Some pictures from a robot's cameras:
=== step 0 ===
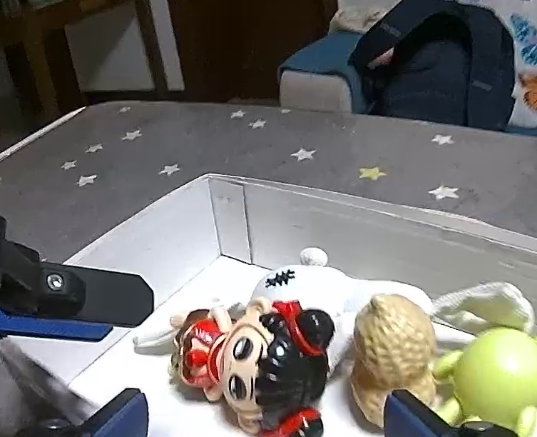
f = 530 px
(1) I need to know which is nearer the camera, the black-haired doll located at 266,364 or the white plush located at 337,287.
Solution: The black-haired doll is closer.
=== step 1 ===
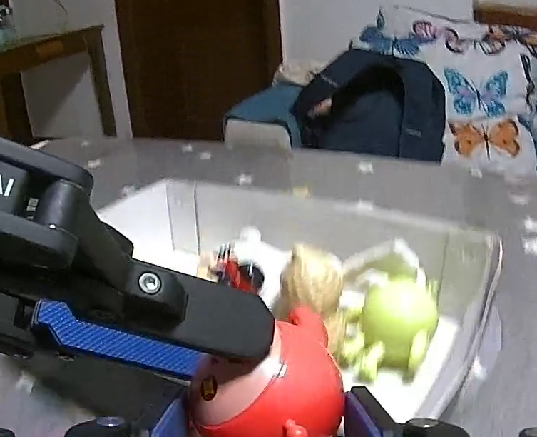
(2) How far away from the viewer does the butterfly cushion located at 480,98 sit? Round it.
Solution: I'd estimate 156 centimeters.
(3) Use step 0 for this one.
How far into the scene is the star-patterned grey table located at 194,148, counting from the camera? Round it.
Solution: Somewhere near 61 centimeters.
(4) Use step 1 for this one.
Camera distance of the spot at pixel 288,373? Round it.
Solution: Around 13 centimeters.
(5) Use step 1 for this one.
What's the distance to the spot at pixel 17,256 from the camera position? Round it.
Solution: 10 centimeters.
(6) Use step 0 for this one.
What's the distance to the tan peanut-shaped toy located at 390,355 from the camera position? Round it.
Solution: Its depth is about 22 centimeters.
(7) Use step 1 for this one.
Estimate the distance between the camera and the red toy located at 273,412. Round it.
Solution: The camera is 13 centimeters from the red toy located at 273,412.
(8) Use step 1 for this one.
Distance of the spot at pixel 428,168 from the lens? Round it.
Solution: Maybe 64 centimeters.
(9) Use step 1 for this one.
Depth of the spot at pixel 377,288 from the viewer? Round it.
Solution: Somewhere near 32 centimeters.
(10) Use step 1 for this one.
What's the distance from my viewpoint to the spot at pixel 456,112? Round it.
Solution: 157 centimeters.
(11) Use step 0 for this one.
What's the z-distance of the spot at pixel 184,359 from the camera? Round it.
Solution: The spot at pixel 184,359 sits about 26 centimeters away.
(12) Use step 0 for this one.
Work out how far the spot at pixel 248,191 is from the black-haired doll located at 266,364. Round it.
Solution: Around 15 centimeters.
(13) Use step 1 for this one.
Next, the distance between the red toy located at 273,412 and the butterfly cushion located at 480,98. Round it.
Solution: Just about 164 centimeters.
